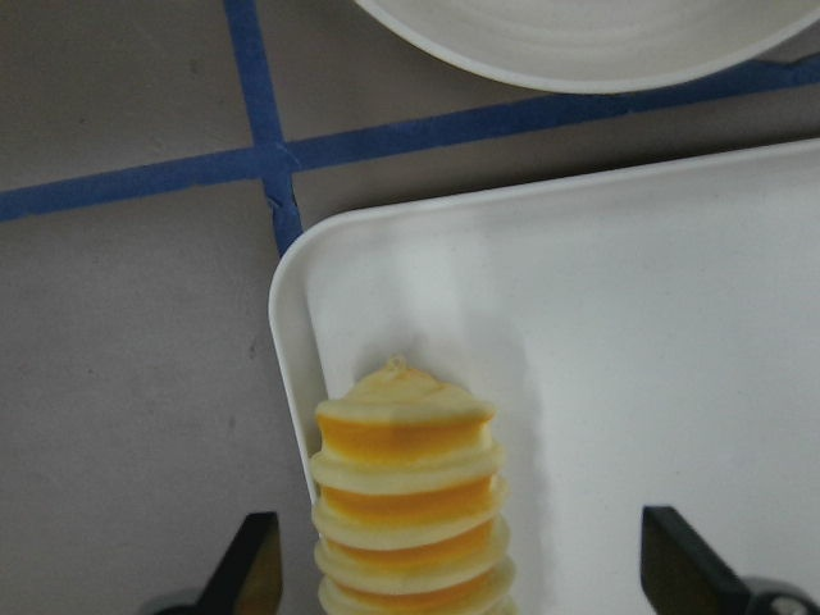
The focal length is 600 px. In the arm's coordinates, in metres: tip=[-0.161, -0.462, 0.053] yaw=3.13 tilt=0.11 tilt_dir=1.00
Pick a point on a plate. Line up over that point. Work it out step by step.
Plate: at (559, 45)
Where the gripper would land: (456, 490)
Gap right in the image ≈ 0.031 m
Gap up in the image ≈ 0.128 m
Image right, in the arm's axes = (cos(yaw), sin(yaw)) = (cos(3.13), sin(3.13)) = (-1.000, 0.012)
Image up, in the arm's axes = (-sin(yaw), cos(yaw)) = (-0.012, -1.000)
Move = gap right × image right + gap up × image up = 0.031 × (-1.000, 0.012) + 0.128 × (-0.012, -1.000) = (-0.033, -0.128) m
Target = tip + move = (-0.161, -0.462) + (-0.033, -0.128) = (-0.194, -0.590) m
Length of the move = √((-0.033)² + (-0.128)²) = 0.132 m
Lined up before moving (within 0.02 m)? 0.132 ≥ 0.02, so no
